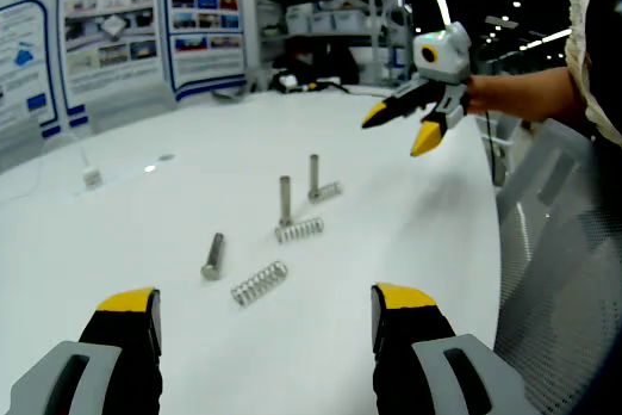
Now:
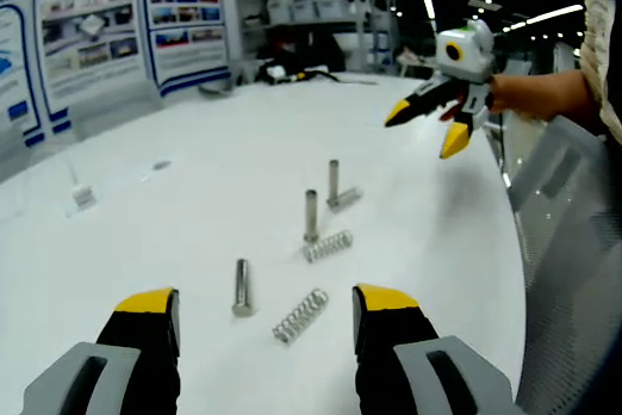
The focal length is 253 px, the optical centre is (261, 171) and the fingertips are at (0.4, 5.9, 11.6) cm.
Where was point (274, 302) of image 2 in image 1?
[240, 271]
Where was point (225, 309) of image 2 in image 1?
[197, 273]
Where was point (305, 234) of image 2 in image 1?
[281, 219]
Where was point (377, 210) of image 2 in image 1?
[356, 204]
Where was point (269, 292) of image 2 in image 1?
[238, 263]
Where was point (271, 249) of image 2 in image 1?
[248, 229]
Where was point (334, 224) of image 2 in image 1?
[311, 213]
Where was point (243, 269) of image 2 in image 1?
[218, 242]
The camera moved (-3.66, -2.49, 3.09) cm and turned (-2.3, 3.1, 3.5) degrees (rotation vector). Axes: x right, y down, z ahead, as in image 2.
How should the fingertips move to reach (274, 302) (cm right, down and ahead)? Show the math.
In image 1: (240, 271)
Lens distortion: noticeable, but triangulation still works here
With the camera's turn undone = (240, 271) rotated by (2.3, -3.1, -3.5) degrees = (232, 261)
Shift in x = 232 - 274 = -42 px
Pixels from centre = 232 - 261 = -29 px
Depth = (focal length * move right - pixels from centre * move ahead) / shift = (253 * (-3.66) - (-29) * 3.09) / (-42) = (-925.98 - (-89.61)) / (-42) = -836.37 / (-42) = 19.9 cm
Right of the camera ~ 1.2 cm
Down from the camera ~ 11.3 cm
From the fingertips = (right, down, depth) - fingertips = (1.2, 11.3, 19.9) - (0.4, 5.9, 11.6) = (0.8, 5.4, 8.3) cm
Would closing now pinch that exact spot? no
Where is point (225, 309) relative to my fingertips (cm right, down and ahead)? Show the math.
In image 1: (197, 273)
Lens distortion: too large to triangulate
Estimated depth ~ 19.0 cm
Right of the camera ~ -3.0 cm
Down from the camera ~ 11.6 cm
From the fingertips = (right, down, depth) - fingertips = (-3.0, 11.6, 19.0) - (0.4, 5.9, 11.6) = (-3.4, 5.7, 7.4) cm
Would closing now pinch that exact spot? no
